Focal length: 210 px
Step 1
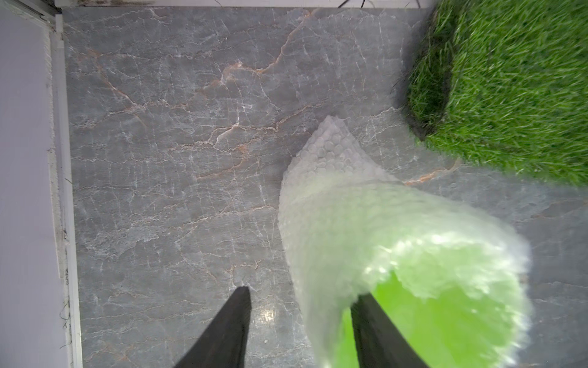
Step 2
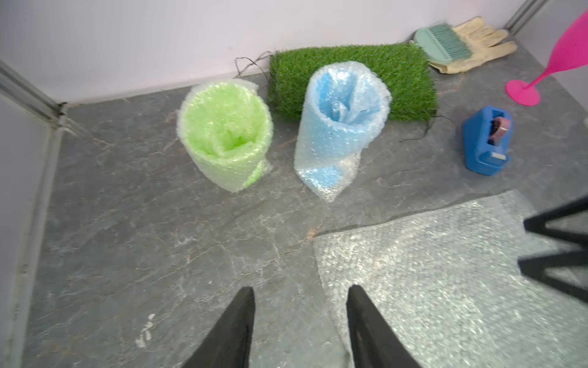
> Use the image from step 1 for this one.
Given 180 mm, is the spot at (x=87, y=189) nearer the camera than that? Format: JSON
{"answer": false}
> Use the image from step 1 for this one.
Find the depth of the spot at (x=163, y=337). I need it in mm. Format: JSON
{"answer_mm": 270}
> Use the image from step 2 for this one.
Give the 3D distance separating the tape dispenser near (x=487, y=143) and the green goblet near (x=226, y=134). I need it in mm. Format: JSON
{"answer_mm": 457}
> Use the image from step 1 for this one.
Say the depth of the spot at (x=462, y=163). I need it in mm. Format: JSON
{"answer_mm": 248}
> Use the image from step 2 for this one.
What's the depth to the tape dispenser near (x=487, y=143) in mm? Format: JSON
{"answer_mm": 381}
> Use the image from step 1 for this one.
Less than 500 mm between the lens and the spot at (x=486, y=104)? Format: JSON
{"answer": true}
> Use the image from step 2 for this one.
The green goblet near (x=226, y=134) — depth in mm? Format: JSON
{"answer_mm": 247}
